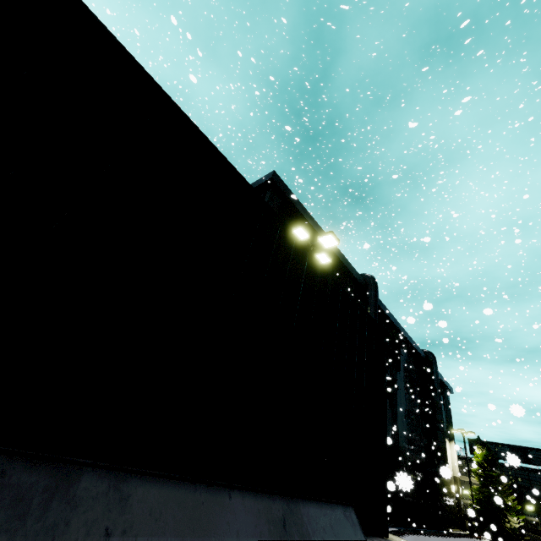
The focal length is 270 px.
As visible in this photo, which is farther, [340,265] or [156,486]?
[340,265]

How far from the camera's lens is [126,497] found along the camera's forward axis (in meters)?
1.31

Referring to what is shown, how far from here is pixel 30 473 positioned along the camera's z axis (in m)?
1.11

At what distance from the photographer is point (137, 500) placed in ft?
4.40

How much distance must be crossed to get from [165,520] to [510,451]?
52.5m

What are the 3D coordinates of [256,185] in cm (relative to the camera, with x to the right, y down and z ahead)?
(-85, -519, 1652)

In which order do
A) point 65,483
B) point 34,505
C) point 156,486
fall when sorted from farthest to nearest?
point 156,486 → point 65,483 → point 34,505

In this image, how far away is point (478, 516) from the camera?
29297 mm

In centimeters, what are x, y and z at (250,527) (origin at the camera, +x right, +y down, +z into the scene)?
(-13, 164, 172)

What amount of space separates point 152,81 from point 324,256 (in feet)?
34.9

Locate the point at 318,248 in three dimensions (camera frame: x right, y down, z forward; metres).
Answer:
(3.50, -1.64, 19.80)

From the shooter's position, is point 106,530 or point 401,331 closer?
point 106,530

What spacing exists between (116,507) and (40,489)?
1.11ft

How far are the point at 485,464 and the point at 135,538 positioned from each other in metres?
45.2

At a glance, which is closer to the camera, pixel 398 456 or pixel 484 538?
pixel 398 456

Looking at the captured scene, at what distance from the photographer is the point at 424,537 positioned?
650 inches

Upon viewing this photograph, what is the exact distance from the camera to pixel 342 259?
67.5ft

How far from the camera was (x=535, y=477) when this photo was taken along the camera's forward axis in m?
31.6

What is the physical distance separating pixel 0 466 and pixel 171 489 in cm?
81

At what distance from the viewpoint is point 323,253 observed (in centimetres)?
1196

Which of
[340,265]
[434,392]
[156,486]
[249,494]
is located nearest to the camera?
[156,486]

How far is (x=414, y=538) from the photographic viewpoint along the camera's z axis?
14.7 meters

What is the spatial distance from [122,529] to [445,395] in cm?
4792
